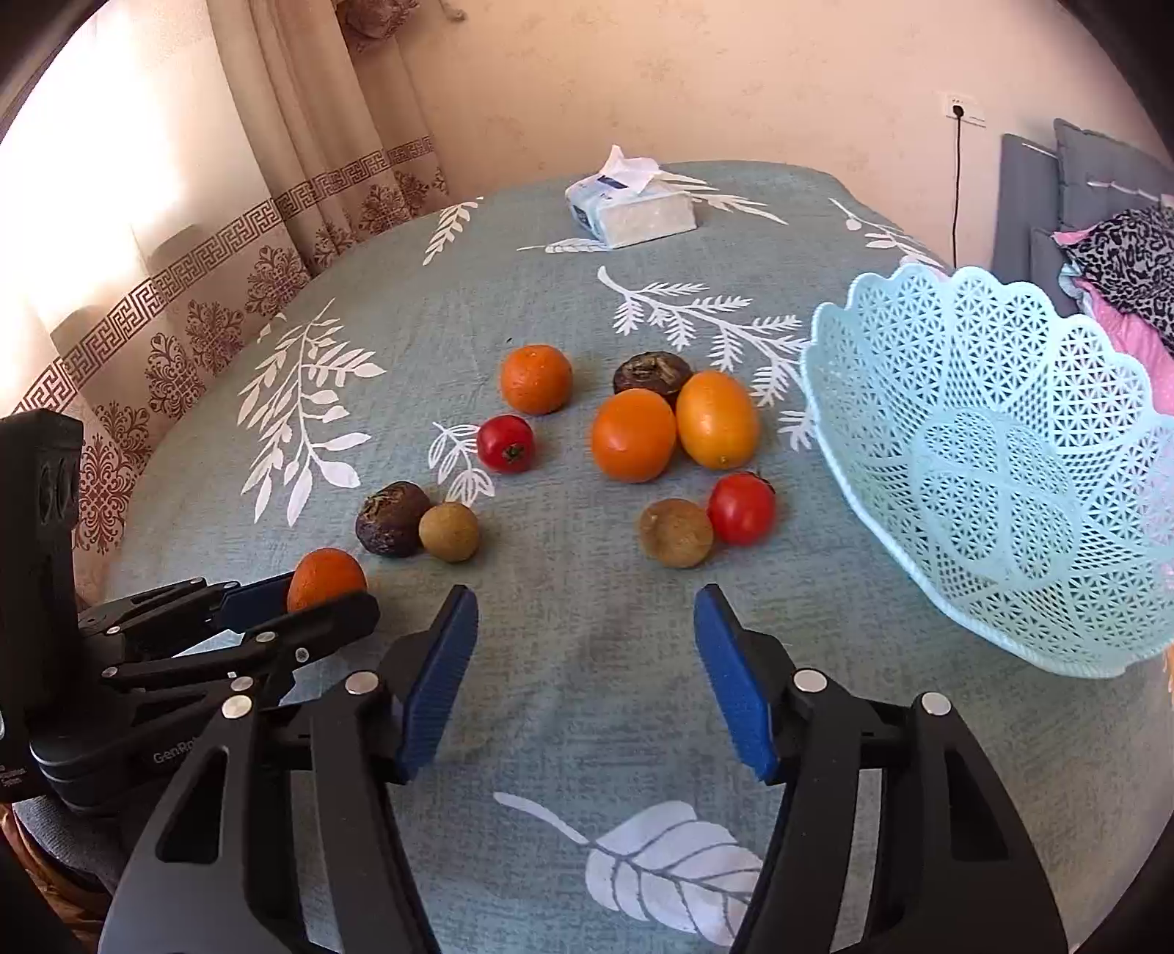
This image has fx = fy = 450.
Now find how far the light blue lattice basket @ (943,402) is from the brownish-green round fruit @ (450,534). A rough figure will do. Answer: About 25 centimetres.
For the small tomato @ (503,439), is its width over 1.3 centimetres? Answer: Yes.
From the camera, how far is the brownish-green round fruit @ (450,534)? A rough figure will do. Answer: About 18 centimetres.
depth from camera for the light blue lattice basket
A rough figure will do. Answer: About 18 centimetres.
